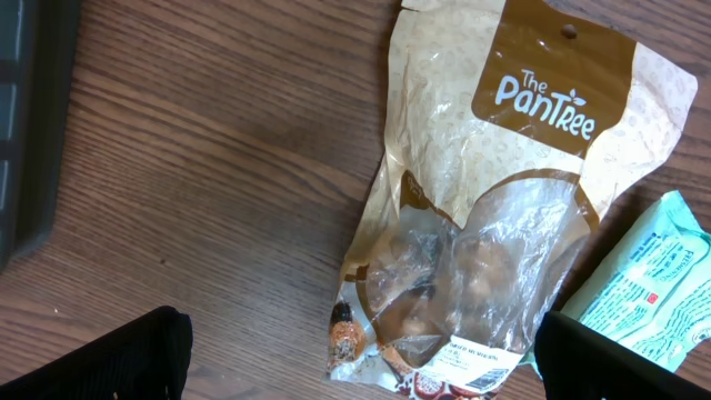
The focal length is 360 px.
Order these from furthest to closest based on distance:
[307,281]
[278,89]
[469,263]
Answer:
[307,281]
[278,89]
[469,263]

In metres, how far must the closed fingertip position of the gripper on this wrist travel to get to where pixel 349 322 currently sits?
0.105

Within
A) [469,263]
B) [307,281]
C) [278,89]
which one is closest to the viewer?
[469,263]

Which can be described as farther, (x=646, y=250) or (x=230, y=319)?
(x=230, y=319)

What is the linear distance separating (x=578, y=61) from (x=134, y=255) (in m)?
0.269

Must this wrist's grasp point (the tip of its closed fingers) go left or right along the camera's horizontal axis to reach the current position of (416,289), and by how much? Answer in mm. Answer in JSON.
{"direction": "right", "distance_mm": 33}

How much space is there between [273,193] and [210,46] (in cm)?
8.8

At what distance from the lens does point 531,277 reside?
183 mm

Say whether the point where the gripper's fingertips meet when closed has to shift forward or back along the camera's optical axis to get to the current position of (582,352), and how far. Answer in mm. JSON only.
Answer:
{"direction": "back", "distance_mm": 19}

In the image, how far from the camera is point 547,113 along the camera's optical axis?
0.158m

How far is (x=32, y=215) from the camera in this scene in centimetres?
20.2

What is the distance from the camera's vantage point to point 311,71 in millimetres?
196

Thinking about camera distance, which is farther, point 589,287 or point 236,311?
point 236,311

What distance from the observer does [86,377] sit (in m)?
0.064

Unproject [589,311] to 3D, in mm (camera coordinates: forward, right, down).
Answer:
(193, 125, 60)

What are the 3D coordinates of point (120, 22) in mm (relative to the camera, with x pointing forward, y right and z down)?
(196, -129, -98)

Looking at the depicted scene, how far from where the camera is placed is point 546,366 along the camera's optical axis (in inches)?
3.56

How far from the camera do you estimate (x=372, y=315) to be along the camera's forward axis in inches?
7.71

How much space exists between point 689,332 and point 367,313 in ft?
0.571

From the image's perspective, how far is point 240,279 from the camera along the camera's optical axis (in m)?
0.228

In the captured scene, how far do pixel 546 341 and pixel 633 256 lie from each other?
0.134 metres

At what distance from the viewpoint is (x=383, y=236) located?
0.200 meters

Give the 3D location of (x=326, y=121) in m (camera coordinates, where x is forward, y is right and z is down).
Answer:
(0.201, -0.017, -0.044)

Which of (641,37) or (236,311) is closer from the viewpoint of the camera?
(641,37)

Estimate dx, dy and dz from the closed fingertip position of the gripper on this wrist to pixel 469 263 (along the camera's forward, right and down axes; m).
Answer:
(0.083, 0.057, -0.002)

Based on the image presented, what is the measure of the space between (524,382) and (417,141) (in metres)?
0.179

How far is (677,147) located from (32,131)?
33.5 centimetres
